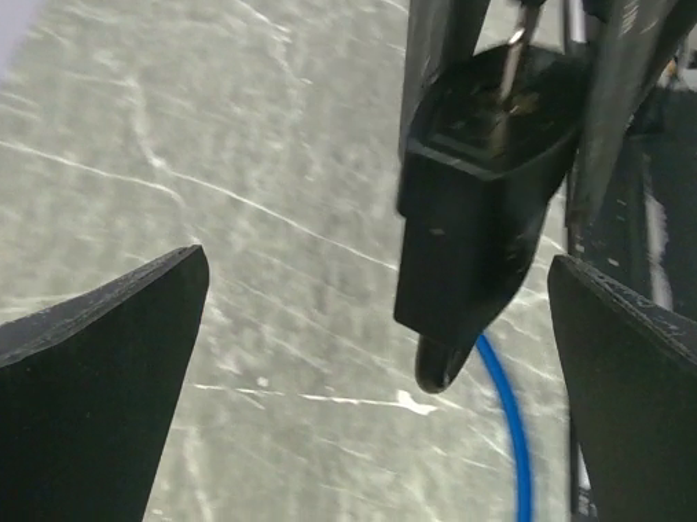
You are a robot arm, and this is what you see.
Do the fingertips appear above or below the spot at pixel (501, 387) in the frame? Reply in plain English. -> In the frame, the fingertips are above the spot at pixel (501, 387).
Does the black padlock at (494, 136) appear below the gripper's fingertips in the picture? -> No.
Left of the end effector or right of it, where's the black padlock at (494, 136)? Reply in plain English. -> Confirmed: right.
